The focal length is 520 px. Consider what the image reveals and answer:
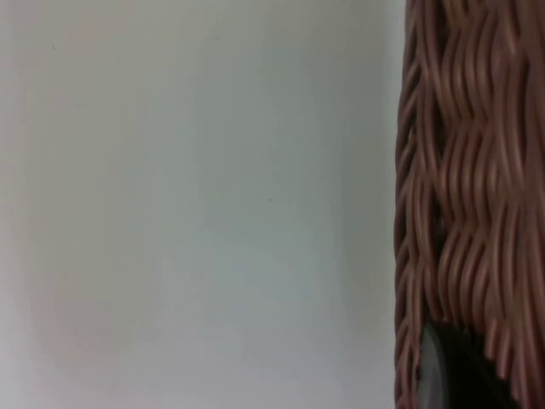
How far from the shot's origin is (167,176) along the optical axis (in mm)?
275

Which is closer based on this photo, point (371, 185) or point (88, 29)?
point (88, 29)

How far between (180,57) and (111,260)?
0.364 ft

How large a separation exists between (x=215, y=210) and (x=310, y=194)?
0.202 ft

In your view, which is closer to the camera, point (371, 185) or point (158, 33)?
point (158, 33)

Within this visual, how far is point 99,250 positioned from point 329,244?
136mm

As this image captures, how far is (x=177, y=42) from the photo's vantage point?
275 millimetres

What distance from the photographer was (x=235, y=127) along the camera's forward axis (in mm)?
292

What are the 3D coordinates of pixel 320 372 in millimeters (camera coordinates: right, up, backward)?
(28, -98, -323)

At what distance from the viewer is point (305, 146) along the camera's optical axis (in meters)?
0.31

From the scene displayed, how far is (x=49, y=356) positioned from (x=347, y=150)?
0.20 meters

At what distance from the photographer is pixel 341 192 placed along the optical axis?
0.33 m

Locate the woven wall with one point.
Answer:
(468, 170)

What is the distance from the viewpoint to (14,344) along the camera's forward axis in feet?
0.81

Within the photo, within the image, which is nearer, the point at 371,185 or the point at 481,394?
the point at 481,394

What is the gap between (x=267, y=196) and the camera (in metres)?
0.30

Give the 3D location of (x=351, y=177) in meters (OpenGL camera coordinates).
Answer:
(0.047, 0.023, -0.328)

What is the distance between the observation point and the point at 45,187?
250mm
